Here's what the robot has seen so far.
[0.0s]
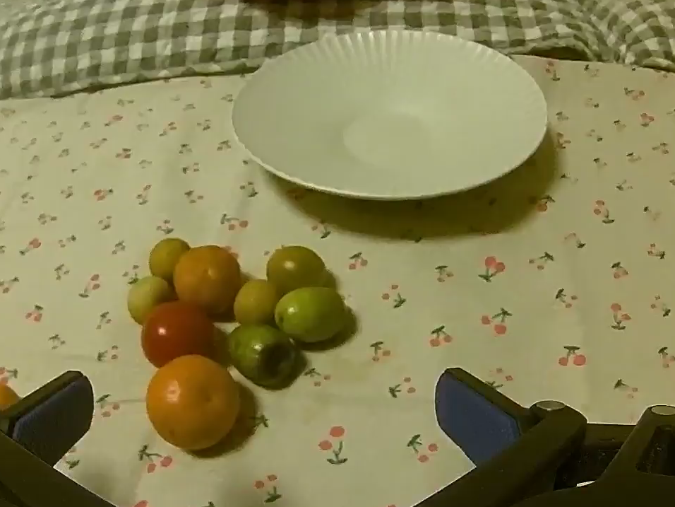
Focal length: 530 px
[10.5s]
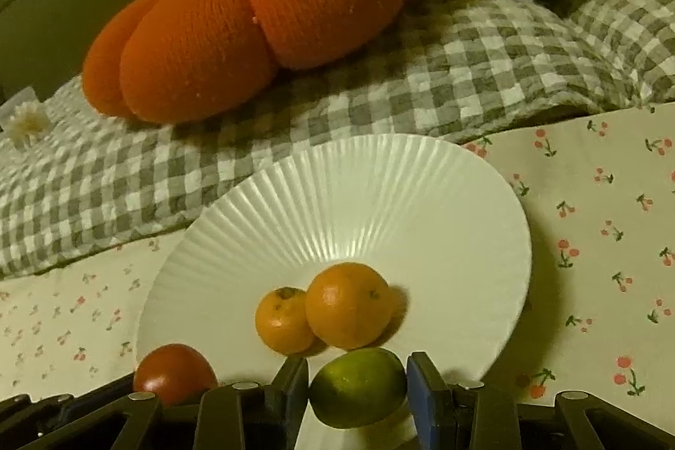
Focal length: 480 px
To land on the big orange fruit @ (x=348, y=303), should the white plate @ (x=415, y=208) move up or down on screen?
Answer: down
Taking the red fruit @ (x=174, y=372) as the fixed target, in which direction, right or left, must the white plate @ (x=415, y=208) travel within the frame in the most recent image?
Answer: left
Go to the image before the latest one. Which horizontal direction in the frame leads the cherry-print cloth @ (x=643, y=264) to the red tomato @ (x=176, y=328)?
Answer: left
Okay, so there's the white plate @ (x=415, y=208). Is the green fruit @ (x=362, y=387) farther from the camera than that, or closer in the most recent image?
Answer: closer
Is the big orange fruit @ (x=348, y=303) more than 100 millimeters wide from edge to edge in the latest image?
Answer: no
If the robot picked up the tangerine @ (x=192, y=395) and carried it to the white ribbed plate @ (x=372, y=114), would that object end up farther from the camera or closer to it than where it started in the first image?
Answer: farther
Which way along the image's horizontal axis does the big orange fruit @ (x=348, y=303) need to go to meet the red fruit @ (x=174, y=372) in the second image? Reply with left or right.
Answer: left
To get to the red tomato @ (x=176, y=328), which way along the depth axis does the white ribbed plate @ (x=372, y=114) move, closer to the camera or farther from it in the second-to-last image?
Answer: closer
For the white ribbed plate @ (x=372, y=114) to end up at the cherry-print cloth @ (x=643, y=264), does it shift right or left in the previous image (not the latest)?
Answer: right
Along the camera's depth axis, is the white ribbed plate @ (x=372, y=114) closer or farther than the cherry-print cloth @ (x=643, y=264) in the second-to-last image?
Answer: farther
